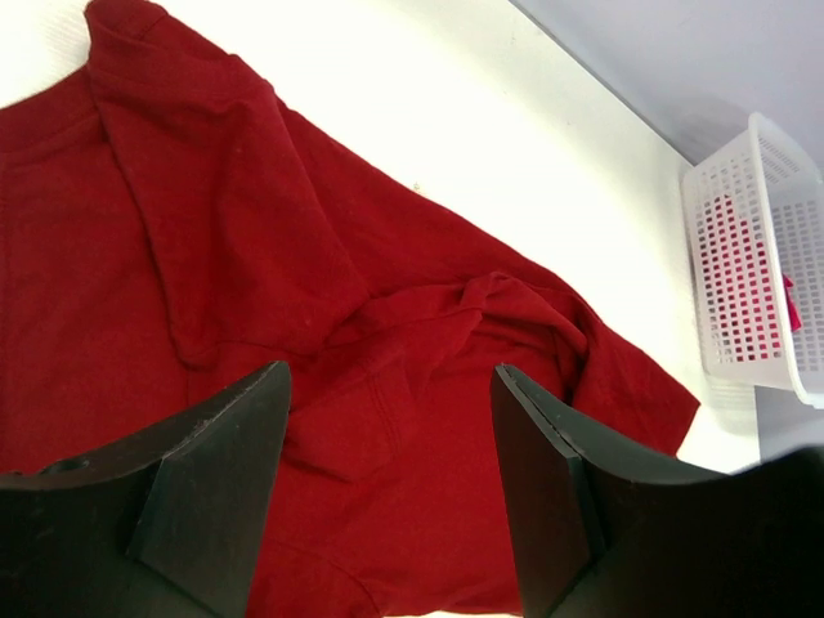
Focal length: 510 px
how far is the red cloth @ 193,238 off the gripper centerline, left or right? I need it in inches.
4.2 inches left.
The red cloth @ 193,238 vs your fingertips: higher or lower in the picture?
Higher.
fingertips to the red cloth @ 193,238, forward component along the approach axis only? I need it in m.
0.117 metres.
